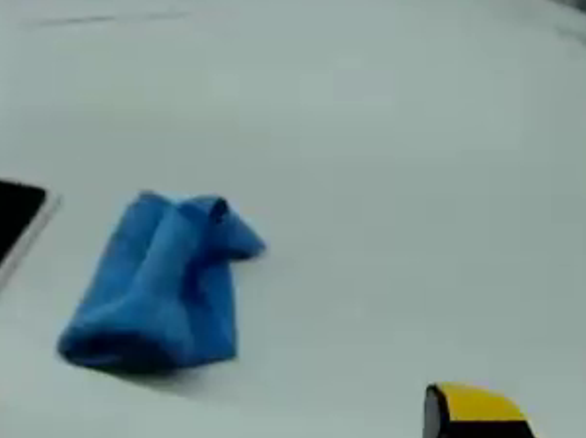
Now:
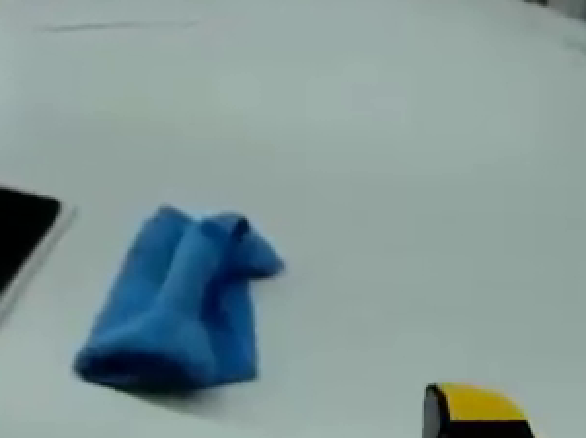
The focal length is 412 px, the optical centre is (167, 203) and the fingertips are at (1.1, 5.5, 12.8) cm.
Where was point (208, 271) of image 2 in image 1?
[187, 252]
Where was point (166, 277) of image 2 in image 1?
[145, 257]
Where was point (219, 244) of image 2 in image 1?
[197, 225]
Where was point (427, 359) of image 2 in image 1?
[412, 344]
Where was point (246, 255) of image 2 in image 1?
[224, 236]
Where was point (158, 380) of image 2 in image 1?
[140, 361]
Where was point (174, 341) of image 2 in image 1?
[153, 320]
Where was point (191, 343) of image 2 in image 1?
[170, 322]
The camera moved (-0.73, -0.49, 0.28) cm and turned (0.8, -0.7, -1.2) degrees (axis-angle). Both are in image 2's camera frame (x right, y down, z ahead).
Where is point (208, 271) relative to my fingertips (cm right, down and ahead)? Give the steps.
In image 1: (187, 252)
Lens distortion: small
With the camera's turn undone = (187, 252) rotated by (-0.8, 0.7, 1.2) degrees = (191, 258)
Shift in x = 191 - 208 = -17 px
Pixels from centre = 191 - 167 = 24 px
Depth = (focal length * move right - pixels from centre * move ahead) / shift = (412 * (-0.73) - 24 * 0.28) / (-17) = (-300.76 - 6.72) / (-17) = -307.48 / (-17) = 18.1 cm
Right of the camera = (x - centre x) * depth / focal length = (208 - 167) * 18.1 / 412 = 1.8 cm
Down from the camera = (y - centre y) * depth / focal length = (271 - 203) * 18.1 / 412 = 3.0 cm
Offset = (right, down, depth) - fingertips = (1.8, 3.0, 18.1) - (1.1, 5.5, 12.8) = (0.7, -2.5, 5.3) cm
Is that point where the fingertips would close? no
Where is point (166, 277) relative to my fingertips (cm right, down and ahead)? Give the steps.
In image 1: (145, 257)
Lens distortion: small
With the camera's turn undone = (145, 257) rotated by (-0.8, 0.7, 1.2) degrees = (149, 262)
Shift in x = 149 - 166 = -17 px
Pixels from centre = 149 - 167 = -18 px
Depth = (focal length * move right - pixels from centre * move ahead) / shift = (412 * (-0.73) - (-18) * 0.28) / (-17) = (-300.76 - (-5.04)) / (-17) = -295.72 / (-17) = 17.4 cm
Right of the camera = (x - centre x) * depth / focal length = (166 - 167) * 17.4 / 412 = 0.0 cm
Down from the camera = (y - centre y) * depth / focal length = (277 - 203) * 17.4 / 412 = 3.1 cm
Offset = (right, down, depth) - fingertips = (0.0, 3.1, 17.4) - (1.1, 5.5, 12.8) = (-1.1, -2.4, 4.6) cm
Is that point where the fingertips would close? no
